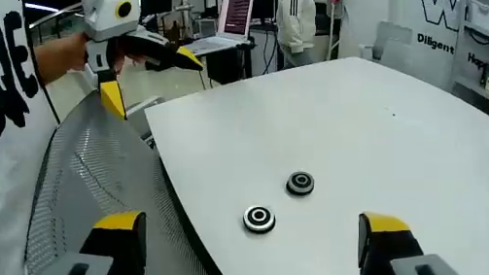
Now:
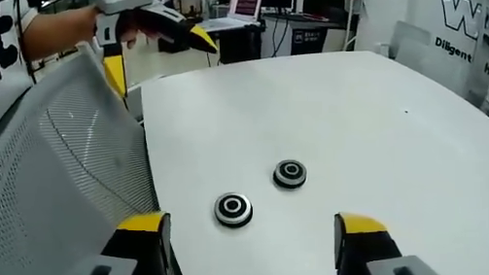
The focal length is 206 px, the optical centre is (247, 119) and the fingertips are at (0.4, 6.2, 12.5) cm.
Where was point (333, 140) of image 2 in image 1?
[333, 149]
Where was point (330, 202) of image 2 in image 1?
[343, 205]
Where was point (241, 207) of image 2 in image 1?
[266, 216]
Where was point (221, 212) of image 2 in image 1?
[249, 221]
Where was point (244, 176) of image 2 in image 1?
[261, 189]
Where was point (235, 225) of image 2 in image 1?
[262, 232]
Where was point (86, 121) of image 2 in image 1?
[104, 150]
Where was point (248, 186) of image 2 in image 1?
[266, 197]
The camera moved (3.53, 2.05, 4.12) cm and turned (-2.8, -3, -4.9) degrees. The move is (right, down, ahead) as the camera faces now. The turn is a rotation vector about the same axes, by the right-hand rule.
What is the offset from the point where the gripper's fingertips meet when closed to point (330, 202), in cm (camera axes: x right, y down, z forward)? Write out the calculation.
In image 1: (343, 205)
Lens distortion: too large to triangulate
Estimated depth ~ 23.6 cm
Right of the camera ~ 10.7 cm
Down from the camera ~ 10.8 cm
From the fingertips = (right, down, depth) - fingertips = (10.7, 10.8, 23.6) - (0.4, 6.2, 12.5) = (10.3, 4.6, 11.1) cm
Is that point where the fingertips would close? no
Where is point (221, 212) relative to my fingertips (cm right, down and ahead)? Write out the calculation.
In image 1: (249, 221)
Lens distortion: too large to triangulate
Estimated depth ~ 21.0 cm
Right of the camera ~ -2.9 cm
Down from the camera ~ 10.3 cm
From the fingertips = (right, down, depth) - fingertips = (-2.9, 10.3, 21.0) - (0.4, 6.2, 12.5) = (-3.3, 4.1, 8.5) cm
Is that point where the fingertips would close? no
